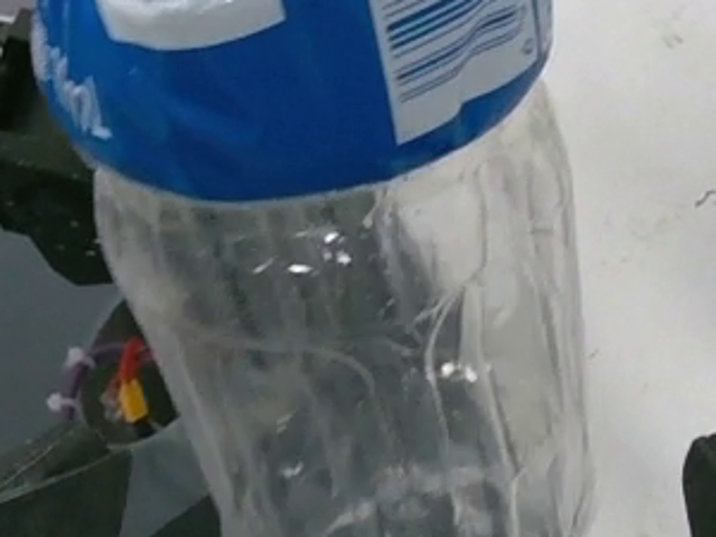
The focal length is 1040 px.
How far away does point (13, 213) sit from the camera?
40.4 cm

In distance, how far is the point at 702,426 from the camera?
33.8 cm

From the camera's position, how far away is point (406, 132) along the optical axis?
3.98 inches

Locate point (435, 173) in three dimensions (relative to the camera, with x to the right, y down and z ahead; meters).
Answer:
(0.008, -0.010, 0.107)

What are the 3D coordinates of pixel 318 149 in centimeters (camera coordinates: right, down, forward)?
(-0.4, -1.1, 10.0)

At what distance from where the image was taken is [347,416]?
0.416ft

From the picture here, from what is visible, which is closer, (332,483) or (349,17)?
(349,17)

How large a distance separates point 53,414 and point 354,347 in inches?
17.41

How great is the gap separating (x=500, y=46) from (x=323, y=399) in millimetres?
48

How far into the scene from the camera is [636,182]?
1.325 feet

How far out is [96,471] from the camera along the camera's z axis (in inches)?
5.54

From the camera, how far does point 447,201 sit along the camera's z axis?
0.110m

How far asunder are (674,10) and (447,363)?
0.357 m

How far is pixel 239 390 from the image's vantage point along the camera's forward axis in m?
0.129

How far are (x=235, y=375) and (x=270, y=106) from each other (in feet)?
0.139

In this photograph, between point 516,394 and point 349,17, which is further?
point 516,394

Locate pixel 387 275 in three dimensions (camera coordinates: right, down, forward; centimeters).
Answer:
(0.3, 0.1, 11.4)

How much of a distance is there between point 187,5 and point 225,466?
70 mm

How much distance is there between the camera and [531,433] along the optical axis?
13.7 centimetres

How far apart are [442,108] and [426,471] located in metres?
0.050
